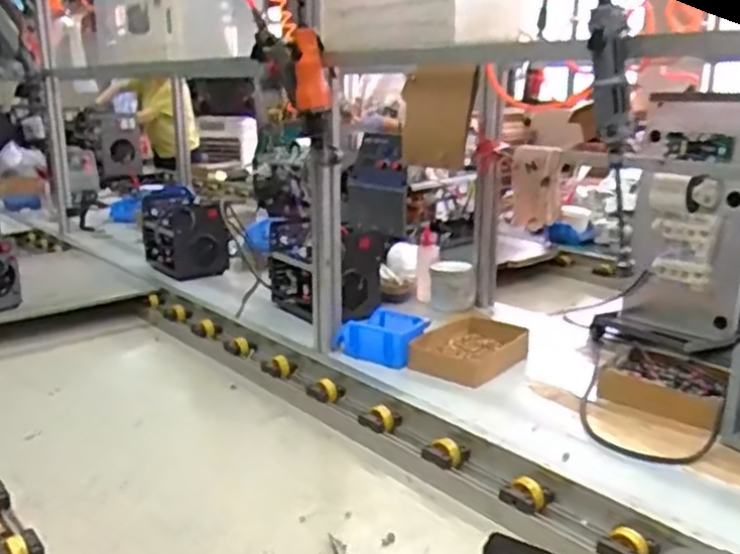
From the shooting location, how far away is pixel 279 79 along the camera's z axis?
3.938 ft

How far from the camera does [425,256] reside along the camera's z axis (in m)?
1.653

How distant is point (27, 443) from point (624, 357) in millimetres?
1013

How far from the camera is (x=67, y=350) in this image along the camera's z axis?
1.571m

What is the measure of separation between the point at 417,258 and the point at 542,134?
0.392 m

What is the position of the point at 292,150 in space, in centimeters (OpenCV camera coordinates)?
(-28.7, -47.2, 266.2)

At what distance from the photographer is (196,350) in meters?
1.507

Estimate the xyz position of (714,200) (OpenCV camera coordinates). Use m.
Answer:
(0.634, -0.140, 1.314)

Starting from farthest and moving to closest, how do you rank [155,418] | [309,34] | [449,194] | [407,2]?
[449,194], [155,418], [309,34], [407,2]

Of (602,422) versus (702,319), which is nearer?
(602,422)

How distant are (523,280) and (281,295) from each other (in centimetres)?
78.1

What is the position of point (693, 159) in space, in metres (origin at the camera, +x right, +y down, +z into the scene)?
(0.596, -0.217, 1.317)

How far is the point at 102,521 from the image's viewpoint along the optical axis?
38.05 inches

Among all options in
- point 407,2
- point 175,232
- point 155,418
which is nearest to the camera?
point 407,2

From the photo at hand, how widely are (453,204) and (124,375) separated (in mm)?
1115

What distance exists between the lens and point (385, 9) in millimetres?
1053

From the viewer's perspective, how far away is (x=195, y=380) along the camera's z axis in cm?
140.1

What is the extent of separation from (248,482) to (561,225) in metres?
1.490

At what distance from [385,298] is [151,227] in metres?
0.687

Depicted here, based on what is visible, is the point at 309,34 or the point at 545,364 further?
the point at 545,364

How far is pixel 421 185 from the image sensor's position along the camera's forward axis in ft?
6.983

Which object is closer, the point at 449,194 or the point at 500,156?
the point at 500,156

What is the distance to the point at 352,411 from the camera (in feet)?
4.028
